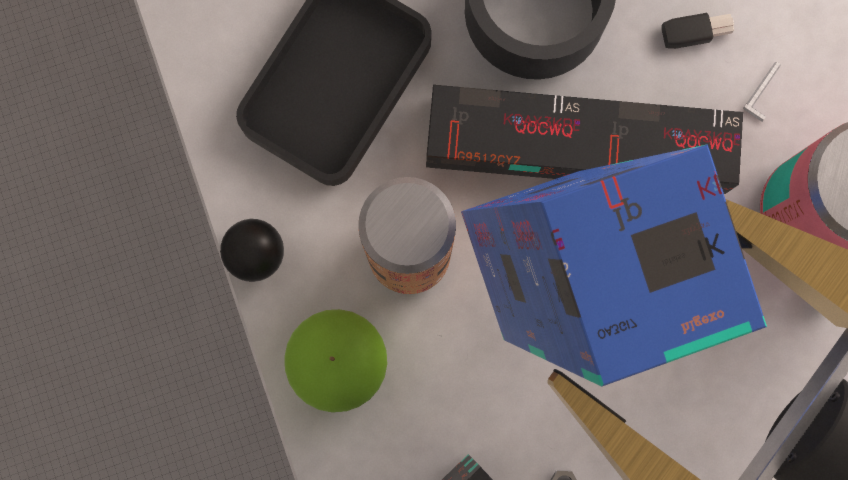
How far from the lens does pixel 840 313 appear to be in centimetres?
57.3

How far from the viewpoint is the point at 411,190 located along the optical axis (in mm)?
674

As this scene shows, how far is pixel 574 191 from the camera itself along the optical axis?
1.515 feet

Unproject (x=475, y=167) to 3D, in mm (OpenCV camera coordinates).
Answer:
(33, -46, 797)

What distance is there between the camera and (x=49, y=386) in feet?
5.441

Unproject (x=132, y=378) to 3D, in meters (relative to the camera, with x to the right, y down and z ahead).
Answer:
(-0.388, 0.184, 1.660)

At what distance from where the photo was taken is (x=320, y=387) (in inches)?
29.14

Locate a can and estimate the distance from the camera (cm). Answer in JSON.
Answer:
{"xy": [407, 234], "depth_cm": 67.1}

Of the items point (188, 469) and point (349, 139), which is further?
point (188, 469)

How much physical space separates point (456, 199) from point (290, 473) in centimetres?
92.0

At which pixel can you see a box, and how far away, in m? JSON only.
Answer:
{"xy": [617, 266], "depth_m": 0.464}

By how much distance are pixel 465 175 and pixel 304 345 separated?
0.159 metres

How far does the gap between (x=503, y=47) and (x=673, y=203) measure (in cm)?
32.8

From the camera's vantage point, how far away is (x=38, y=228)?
168.6 centimetres

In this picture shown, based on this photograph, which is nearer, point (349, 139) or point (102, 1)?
point (349, 139)

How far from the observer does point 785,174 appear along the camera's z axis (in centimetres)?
75.7

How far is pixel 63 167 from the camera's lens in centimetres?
169.7

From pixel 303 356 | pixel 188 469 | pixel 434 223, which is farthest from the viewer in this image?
pixel 188 469

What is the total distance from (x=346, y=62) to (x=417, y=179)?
0.170 meters
